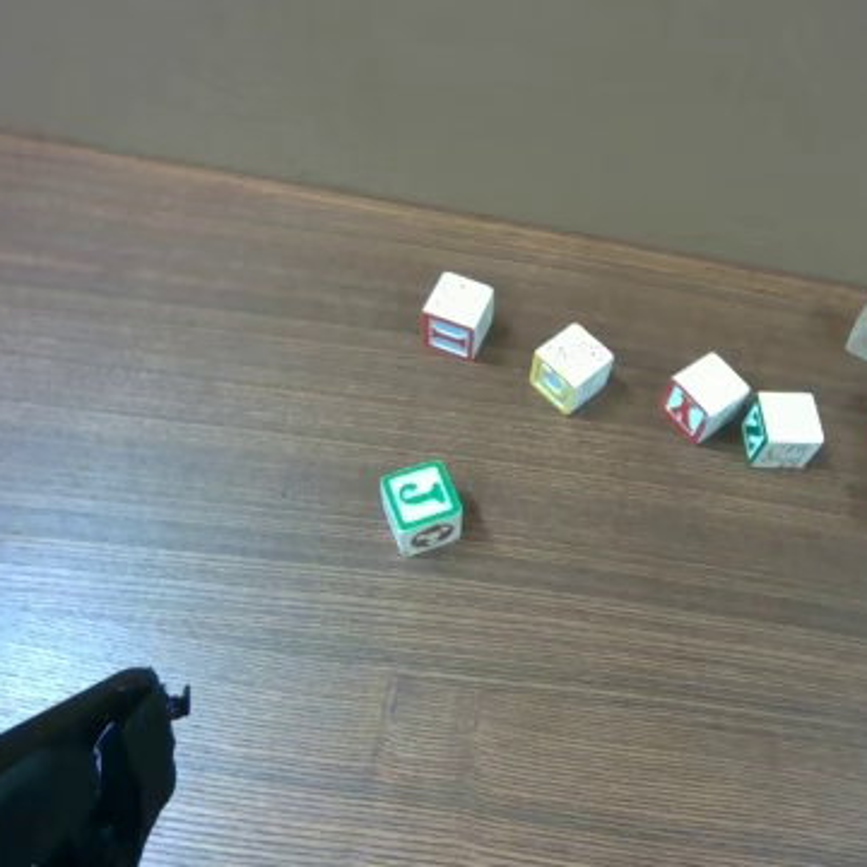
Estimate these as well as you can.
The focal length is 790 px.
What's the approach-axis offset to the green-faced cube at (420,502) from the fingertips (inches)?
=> 9.1 in
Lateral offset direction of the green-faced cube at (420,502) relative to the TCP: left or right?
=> left
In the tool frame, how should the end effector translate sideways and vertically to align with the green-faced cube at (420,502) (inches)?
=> left: 2.3 in / down: 4.3 in
